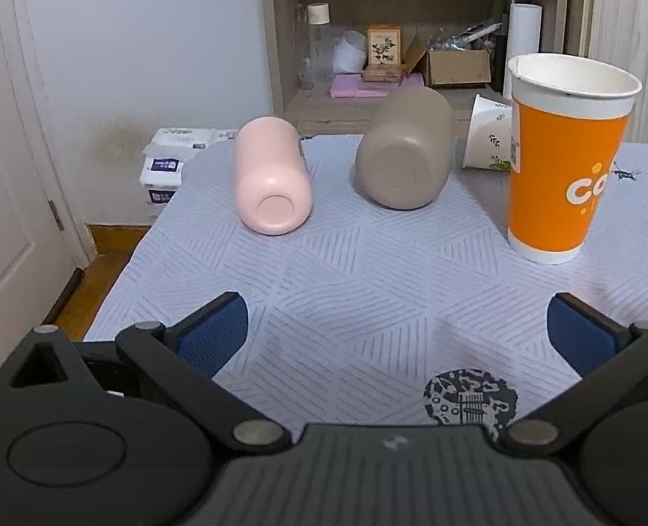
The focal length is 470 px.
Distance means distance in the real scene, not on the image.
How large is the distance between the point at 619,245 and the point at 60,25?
1386mm

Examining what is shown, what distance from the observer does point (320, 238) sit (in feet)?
1.175

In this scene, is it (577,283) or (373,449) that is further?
(577,283)

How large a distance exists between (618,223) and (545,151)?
141mm

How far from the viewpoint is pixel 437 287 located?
12.04 inches

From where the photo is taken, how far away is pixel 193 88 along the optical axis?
1140 millimetres

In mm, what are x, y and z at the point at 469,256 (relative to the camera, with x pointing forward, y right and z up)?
(328, 105, 3)

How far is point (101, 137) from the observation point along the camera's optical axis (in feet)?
4.157

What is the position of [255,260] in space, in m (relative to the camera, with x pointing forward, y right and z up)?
(0.343, -0.050, 0.001)

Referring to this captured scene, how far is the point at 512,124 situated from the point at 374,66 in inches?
26.16

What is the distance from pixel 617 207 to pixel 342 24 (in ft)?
2.503

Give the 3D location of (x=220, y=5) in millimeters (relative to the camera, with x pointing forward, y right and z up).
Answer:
(992, -271, 607)

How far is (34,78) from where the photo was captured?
113.0 cm

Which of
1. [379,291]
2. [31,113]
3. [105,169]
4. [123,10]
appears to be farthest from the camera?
[105,169]

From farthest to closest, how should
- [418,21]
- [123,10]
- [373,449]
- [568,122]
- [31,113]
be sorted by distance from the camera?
[31,113]
[123,10]
[418,21]
[568,122]
[373,449]

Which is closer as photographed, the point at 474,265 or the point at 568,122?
the point at 568,122

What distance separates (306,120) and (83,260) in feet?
3.646

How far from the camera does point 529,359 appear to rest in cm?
24.9

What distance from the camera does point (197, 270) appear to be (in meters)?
0.341

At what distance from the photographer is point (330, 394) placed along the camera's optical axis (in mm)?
248

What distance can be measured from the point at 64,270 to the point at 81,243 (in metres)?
0.115

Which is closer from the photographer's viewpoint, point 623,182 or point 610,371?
point 610,371

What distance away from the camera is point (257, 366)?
0.267 meters
